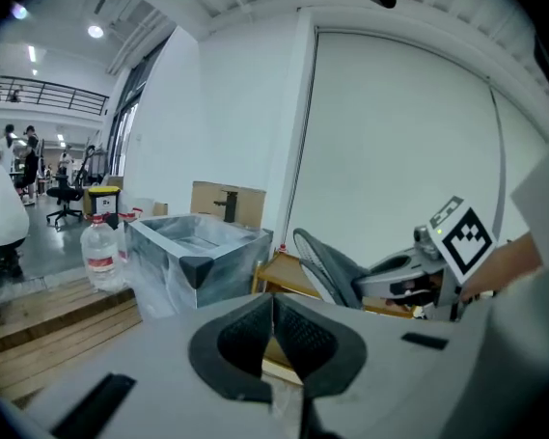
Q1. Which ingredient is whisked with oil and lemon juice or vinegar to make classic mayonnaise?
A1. Egg yolk

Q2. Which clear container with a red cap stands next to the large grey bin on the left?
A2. A plastic bottle

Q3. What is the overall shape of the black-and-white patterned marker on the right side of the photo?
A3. Square

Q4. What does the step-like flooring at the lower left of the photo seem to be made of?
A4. It seems to be made of wooden planks.

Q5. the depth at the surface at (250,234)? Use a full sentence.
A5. In this image, the depth of the surface at (250,234) is roughly 0.64 meters.

